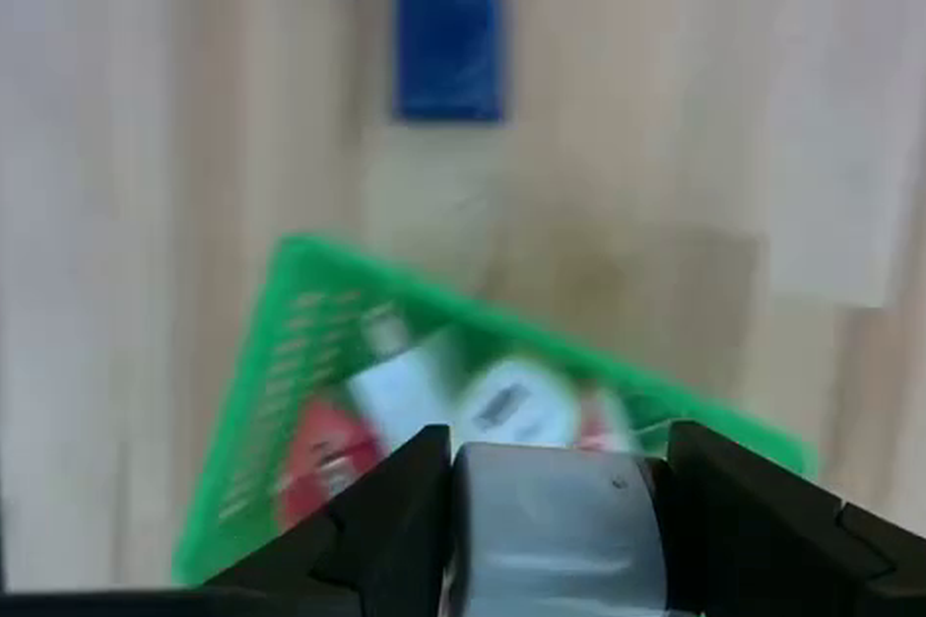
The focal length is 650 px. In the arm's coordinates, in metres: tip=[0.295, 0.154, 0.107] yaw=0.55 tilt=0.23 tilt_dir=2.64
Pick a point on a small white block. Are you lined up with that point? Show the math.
Small white block: pixel (550, 552)
Spot straight below the gripper: (579, 459)
Offset right in the image ≈ -0.003 m
Offset up in the image ≈ -0.005 m
Image right, in the arm's axes = (cos(yaw), sin(yaw)) = (cos(0.55), sin(0.55)) = (0.853, 0.523)
Image up, in the arm's axes = (-sin(yaw), cos(yaw)) = (-0.523, 0.853)
Move = offset right × image right + offset up × image up = -0.003 × (0.853, 0.523) + (-0.005) × (-0.523, 0.853) = (0.000, -0.006) m
New position = tip + move = (0.295, 0.154) + (0.000, -0.006) = (0.295, 0.148) m
Length of the move = √(0.000² + (-0.006)²) = 0.006 m
Lined up (within 0.02 m)? 0.006 < 0.02, so yes
